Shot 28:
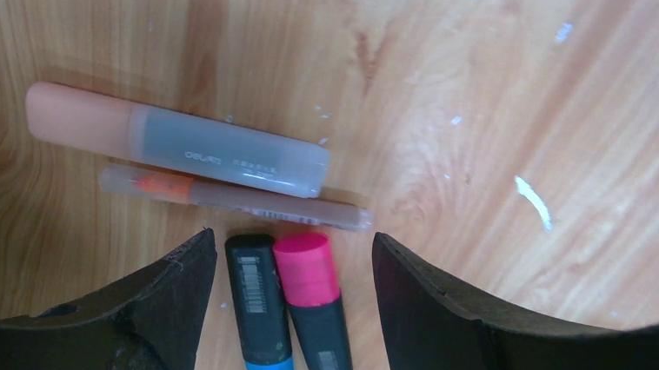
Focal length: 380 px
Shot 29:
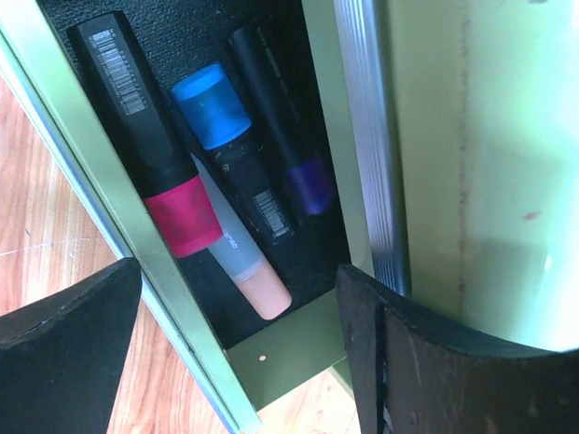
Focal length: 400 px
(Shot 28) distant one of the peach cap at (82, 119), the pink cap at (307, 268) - the pink cap
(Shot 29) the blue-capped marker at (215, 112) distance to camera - 18.3 centimetres
